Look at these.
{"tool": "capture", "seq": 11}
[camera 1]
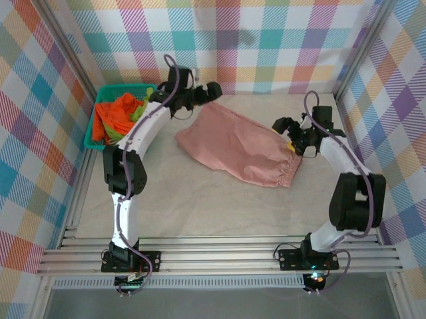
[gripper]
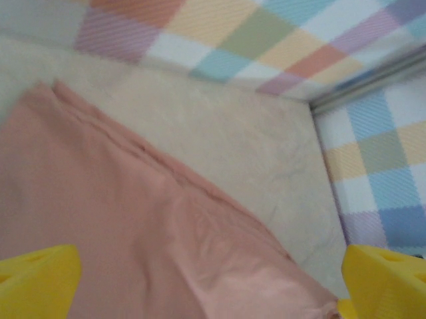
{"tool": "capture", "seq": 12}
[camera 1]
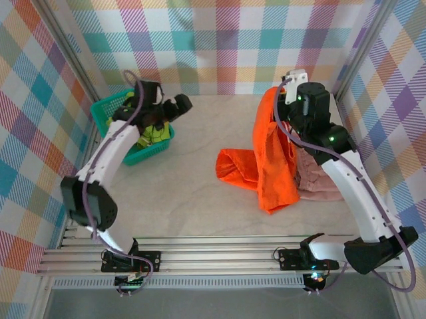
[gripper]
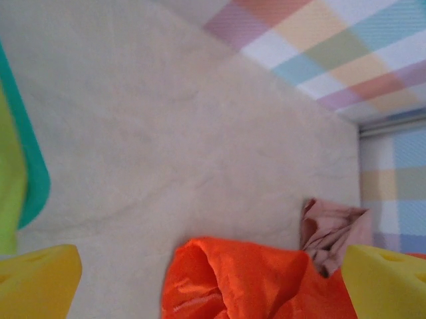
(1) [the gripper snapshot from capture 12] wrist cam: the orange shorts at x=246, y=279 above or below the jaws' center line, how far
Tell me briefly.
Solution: 24.3 cm down in the tool frame.
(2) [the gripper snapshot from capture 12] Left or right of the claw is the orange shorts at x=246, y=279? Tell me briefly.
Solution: Right!
